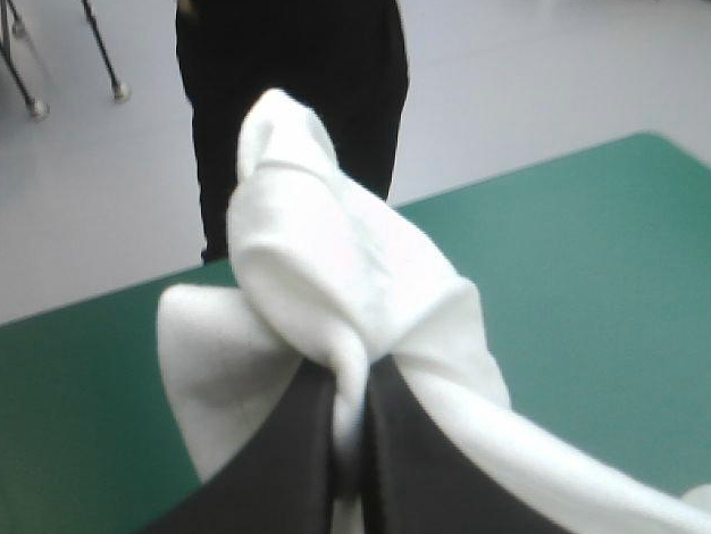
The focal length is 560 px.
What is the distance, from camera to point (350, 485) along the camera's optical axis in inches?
4.13

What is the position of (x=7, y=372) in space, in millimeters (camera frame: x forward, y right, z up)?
(612, -375, -113)

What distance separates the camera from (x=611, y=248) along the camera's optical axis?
694 millimetres

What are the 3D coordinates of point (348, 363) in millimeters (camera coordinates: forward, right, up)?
(104, -1, -18)

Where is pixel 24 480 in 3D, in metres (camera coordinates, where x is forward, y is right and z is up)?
(0.535, -0.308, -0.198)

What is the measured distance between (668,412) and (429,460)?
1.850ft

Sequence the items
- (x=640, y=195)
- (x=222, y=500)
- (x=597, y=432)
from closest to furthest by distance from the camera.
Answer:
(x=222, y=500)
(x=597, y=432)
(x=640, y=195)

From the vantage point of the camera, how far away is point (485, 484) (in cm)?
7.2

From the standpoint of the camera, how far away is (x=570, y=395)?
0.57 metres

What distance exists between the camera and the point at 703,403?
55.3 centimetres

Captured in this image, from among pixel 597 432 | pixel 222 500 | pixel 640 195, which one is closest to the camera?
pixel 222 500

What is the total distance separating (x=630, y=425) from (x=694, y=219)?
319 mm

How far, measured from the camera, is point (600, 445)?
53.2cm

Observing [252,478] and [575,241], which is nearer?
[252,478]

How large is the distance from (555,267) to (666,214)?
17.9cm

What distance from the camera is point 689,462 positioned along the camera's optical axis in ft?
1.69

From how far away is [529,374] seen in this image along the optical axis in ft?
1.91

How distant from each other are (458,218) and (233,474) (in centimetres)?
67.7

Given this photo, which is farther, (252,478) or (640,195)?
(640,195)

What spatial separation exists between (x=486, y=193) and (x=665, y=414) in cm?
34.2

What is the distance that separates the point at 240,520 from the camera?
62 mm

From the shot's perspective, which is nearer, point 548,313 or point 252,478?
point 252,478

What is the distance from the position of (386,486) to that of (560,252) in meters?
0.67
